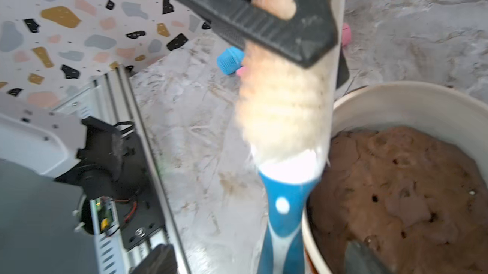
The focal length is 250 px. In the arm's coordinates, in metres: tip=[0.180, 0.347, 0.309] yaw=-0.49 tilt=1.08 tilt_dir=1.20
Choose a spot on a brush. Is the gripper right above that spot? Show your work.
Brush: at (285, 101)
Going straight down, the gripper lands at: (272, 260)
Offset right in the image ≈ 0.016 m
Offset up in the image ≈ 0.040 m
Image right, in the arm's axes = (cos(yaw), sin(yaw)) = (cos(-0.49), sin(-0.49)) = (0.882, -0.471)
Image up, in the arm's axes = (-sin(yaw), cos(yaw)) = (0.471, 0.882)
Move = offset right * image right + offset up * image up = 0.016 * (0.882, -0.471) + 0.040 * (0.471, 0.882) = (0.033, 0.028) m
New position = tip + move = (0.180, 0.347) + (0.033, 0.028) = (0.213, 0.375) m
Distance to move = sqrt(0.033^2 + 0.028^2) = 0.043 m
Lined up (within 0.02 m)? 0.043 >= 0.02, so no
